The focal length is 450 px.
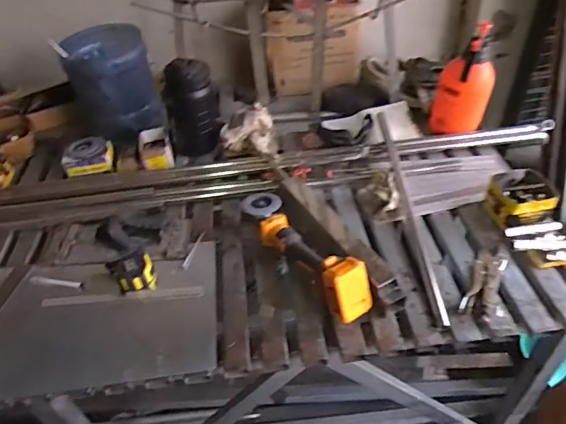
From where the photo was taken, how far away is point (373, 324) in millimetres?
932

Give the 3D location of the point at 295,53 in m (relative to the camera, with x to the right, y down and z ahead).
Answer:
(0.040, -0.521, 1.469)

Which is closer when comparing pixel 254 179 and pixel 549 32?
pixel 254 179

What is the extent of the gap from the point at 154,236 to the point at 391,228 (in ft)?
1.94

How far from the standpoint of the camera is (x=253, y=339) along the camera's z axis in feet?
3.03

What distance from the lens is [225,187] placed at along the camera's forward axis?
124.8 cm

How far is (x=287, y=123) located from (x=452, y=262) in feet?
2.19

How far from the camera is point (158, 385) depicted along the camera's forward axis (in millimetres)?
849

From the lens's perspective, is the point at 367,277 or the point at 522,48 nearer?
the point at 367,277

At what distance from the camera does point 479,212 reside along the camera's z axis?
1.16m

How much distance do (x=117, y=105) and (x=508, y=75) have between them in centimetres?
143.5

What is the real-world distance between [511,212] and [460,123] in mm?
383

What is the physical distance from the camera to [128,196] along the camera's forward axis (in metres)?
1.21

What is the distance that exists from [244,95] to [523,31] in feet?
3.35

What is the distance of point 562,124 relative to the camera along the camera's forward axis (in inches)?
61.64

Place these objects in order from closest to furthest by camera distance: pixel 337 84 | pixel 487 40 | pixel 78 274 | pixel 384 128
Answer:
pixel 78 274 → pixel 487 40 → pixel 384 128 → pixel 337 84

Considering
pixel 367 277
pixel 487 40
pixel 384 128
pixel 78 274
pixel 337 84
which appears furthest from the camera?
pixel 337 84

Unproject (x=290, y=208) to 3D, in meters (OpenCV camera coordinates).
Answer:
(0.019, -0.009, 1.118)

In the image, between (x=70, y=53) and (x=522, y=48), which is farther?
(x=522, y=48)

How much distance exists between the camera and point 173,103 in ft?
4.01

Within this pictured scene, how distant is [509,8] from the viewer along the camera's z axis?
1530 mm

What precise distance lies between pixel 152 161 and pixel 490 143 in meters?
1.00

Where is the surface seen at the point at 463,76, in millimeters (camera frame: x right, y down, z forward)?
(485, -364, 1199)
